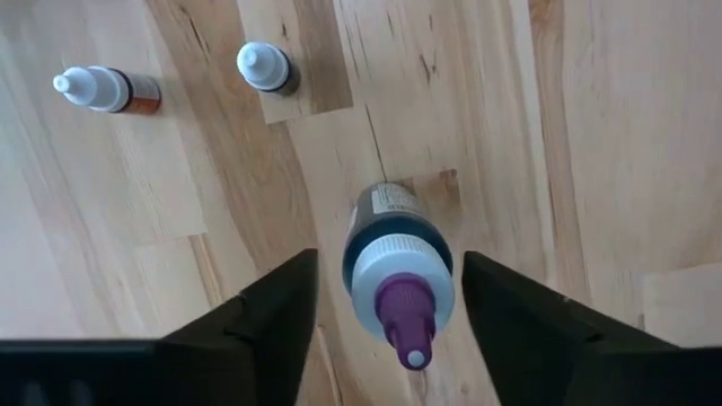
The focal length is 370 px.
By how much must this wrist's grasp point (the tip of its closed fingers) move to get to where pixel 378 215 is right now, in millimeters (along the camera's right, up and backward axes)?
(-6, 16, -5)

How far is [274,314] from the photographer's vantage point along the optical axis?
2.75 inches

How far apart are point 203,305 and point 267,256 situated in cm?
4.6

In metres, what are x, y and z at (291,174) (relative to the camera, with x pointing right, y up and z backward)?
(-0.036, 0.016, -0.182)

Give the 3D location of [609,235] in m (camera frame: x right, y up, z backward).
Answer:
(0.126, -0.015, -0.185)

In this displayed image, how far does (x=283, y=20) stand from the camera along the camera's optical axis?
0.551 ft

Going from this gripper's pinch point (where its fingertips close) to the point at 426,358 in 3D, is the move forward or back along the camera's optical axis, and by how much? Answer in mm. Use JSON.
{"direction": "back", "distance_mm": 40}

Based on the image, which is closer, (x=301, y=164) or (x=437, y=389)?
(x=301, y=164)

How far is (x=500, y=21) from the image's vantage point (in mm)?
166

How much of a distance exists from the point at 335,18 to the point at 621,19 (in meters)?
0.13

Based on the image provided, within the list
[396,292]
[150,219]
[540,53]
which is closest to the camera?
[396,292]

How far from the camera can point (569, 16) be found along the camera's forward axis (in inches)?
6.48

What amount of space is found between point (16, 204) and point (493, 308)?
237mm

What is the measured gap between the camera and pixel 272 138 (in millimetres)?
179

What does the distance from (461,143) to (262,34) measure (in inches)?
4.24

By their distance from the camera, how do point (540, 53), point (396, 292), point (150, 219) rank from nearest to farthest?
point (396, 292)
point (540, 53)
point (150, 219)

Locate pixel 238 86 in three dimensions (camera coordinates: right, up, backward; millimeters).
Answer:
(-60, 57, -174)

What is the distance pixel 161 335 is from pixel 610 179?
0.25m

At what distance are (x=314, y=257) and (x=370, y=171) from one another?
0.09 meters

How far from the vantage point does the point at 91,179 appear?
0.608ft

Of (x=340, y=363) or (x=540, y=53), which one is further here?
(x=340, y=363)

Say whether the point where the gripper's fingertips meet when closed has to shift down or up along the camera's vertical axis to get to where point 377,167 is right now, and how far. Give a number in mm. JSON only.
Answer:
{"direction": "up", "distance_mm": 38}

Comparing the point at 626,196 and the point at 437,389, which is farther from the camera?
the point at 437,389

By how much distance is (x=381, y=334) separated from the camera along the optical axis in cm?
9.3

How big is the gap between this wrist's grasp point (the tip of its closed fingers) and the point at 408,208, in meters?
0.03

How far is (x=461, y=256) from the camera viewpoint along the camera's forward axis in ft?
0.62

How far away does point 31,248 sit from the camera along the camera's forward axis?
0.635ft
